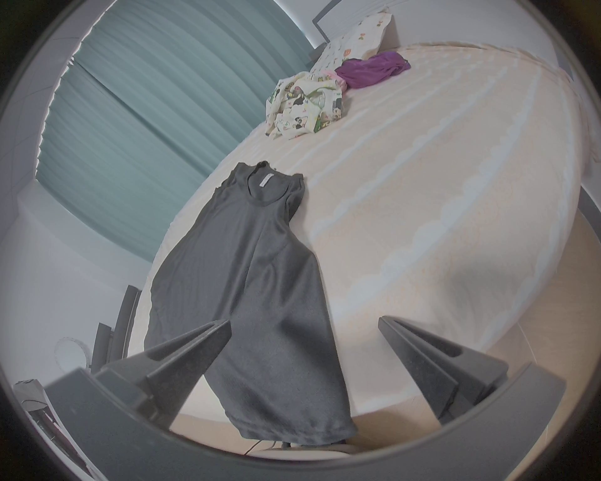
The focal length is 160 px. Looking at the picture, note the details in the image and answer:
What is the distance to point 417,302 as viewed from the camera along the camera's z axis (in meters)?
0.080

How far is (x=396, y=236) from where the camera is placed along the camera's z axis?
4.25 inches

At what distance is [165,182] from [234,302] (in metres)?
1.930

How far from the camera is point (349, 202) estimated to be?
0.152 m

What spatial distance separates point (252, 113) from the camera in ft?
4.037

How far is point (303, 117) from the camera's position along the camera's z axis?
30.0cm

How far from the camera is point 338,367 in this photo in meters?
0.088

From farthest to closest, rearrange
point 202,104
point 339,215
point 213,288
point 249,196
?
point 202,104 > point 249,196 > point 213,288 > point 339,215

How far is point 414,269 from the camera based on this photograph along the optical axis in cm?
9.0

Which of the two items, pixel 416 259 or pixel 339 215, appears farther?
pixel 339 215

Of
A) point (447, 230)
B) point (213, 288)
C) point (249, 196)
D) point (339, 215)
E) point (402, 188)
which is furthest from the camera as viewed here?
point (249, 196)

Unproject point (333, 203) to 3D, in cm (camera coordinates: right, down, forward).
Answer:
(3.4, -3.8, 16.5)

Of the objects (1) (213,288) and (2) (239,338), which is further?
(1) (213,288)

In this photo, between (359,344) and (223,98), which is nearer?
(359,344)

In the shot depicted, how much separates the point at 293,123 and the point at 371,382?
18.10 inches

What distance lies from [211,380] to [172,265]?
0.423 meters

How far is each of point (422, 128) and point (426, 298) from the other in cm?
19.1

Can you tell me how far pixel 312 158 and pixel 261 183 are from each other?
0.110 m

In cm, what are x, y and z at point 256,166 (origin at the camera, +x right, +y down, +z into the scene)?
(-9.9, -16.7, 34.3)

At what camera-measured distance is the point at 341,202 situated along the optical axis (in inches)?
6.23

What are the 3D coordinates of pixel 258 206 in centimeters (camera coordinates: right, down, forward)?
(-6.8, -5.4, 25.4)

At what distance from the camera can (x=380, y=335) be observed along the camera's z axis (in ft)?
0.275
